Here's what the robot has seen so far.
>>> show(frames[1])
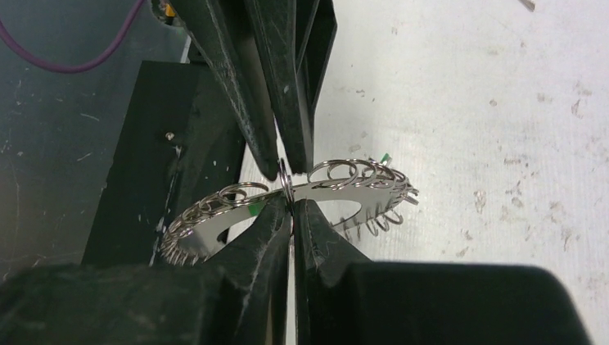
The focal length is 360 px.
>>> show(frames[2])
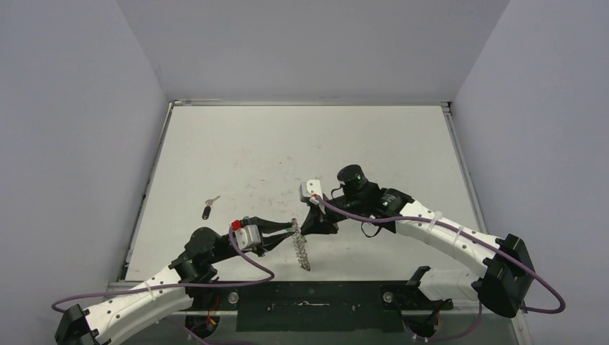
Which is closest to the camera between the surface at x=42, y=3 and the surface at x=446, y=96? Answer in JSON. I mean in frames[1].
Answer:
{"estimate": "surface at x=446, y=96"}
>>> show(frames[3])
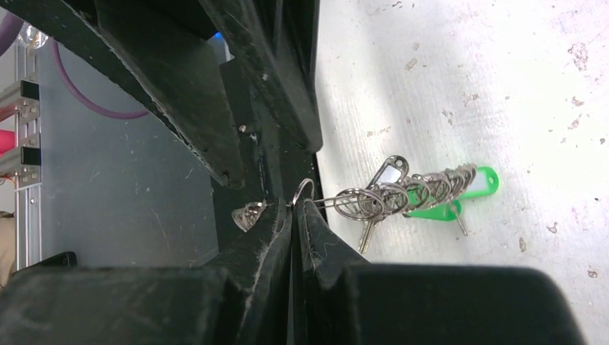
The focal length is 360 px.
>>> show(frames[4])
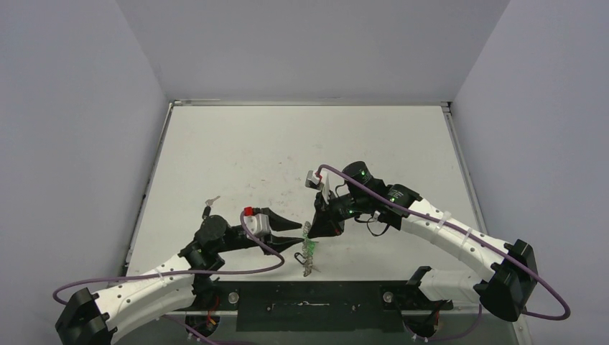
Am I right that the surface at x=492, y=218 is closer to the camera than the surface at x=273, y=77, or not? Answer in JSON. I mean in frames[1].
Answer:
{"estimate": false}
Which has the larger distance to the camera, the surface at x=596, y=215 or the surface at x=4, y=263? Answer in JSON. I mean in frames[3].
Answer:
{"estimate": "surface at x=4, y=263"}
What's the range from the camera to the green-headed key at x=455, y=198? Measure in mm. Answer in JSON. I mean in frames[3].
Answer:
{"estimate_mm": 291}
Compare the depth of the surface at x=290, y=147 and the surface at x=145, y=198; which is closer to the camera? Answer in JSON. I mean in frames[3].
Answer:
{"estimate": "surface at x=290, y=147"}
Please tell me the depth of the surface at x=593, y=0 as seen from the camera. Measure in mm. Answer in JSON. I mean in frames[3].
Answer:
{"estimate_mm": 262}
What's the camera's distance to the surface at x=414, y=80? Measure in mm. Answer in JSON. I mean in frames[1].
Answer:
{"estimate_mm": 364}
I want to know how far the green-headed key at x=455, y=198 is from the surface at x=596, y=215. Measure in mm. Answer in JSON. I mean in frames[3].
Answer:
{"estimate_mm": 93}
